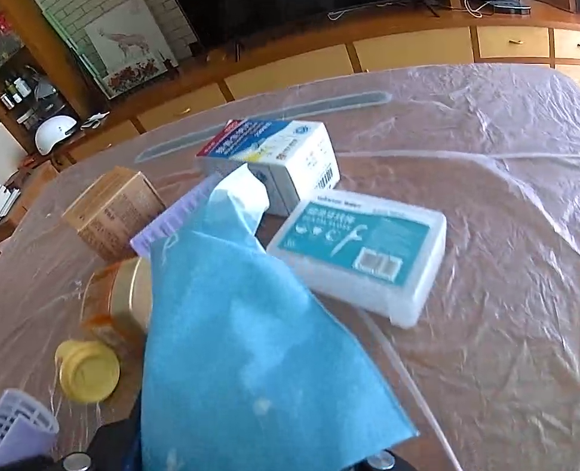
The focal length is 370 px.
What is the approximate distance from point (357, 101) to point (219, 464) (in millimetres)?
310

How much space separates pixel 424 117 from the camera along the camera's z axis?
26.8cm

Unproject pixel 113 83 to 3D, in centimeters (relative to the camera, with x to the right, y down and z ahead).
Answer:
(-88.4, -85.6, 168.6)

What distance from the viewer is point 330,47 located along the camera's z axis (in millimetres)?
1406

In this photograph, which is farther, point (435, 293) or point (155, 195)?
point (155, 195)

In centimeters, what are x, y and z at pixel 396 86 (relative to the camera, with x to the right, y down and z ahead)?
(10.3, -14.1, 31.7)

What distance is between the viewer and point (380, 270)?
0.156m

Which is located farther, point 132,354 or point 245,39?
point 245,39

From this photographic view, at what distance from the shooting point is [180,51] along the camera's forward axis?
72.15 inches

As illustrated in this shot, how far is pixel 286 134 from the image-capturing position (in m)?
0.217

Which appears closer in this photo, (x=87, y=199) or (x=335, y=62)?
(x=87, y=199)

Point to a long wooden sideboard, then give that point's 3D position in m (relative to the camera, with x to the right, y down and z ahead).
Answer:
[426, 52], at (0.614, -0.815, 1.389)

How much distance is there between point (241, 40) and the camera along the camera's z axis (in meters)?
1.623

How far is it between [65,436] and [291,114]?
1.018 feet

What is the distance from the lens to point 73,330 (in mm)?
222

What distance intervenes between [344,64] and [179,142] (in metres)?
1.316

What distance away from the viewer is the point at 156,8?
1639mm

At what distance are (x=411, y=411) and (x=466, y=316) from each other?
5.1cm
